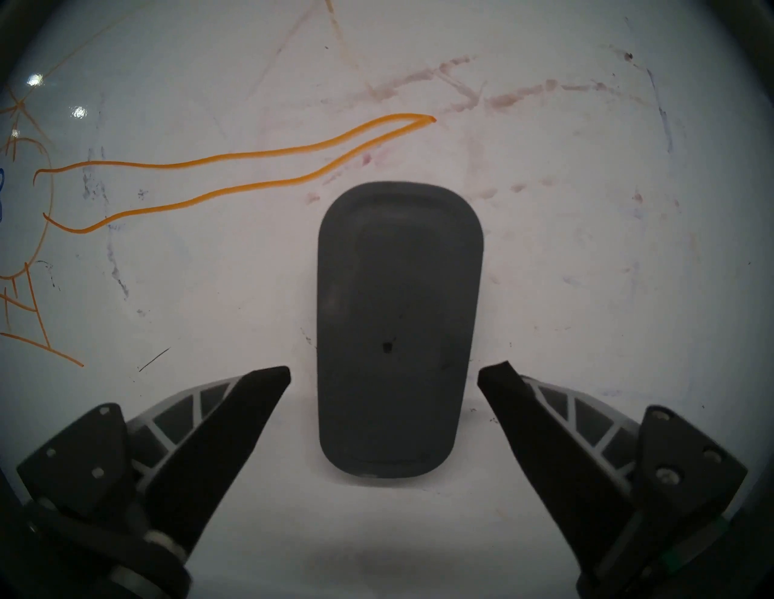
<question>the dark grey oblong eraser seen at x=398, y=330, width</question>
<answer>58 mm</answer>
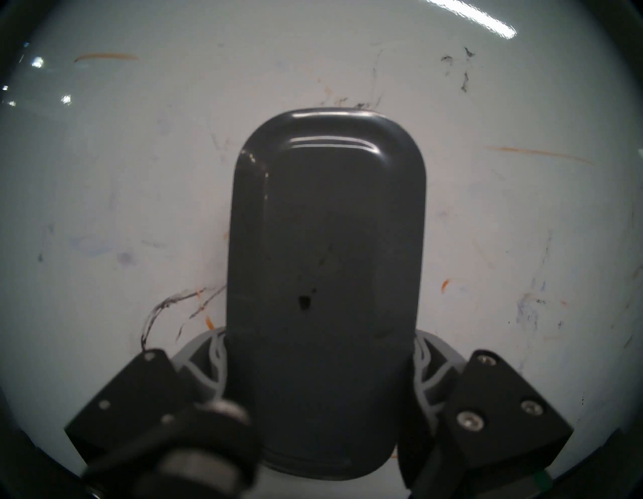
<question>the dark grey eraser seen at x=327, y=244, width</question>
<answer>70 mm</answer>
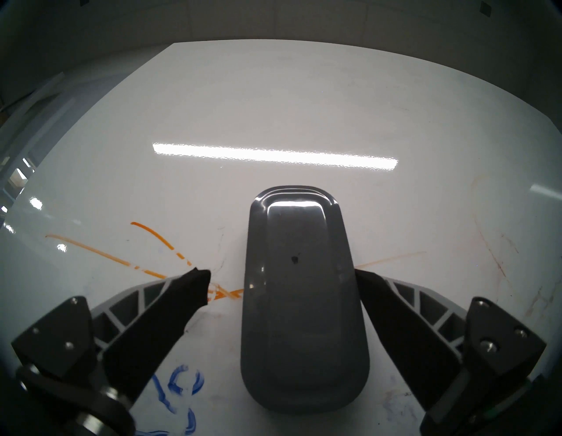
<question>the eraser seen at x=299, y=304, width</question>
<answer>54 mm</answer>
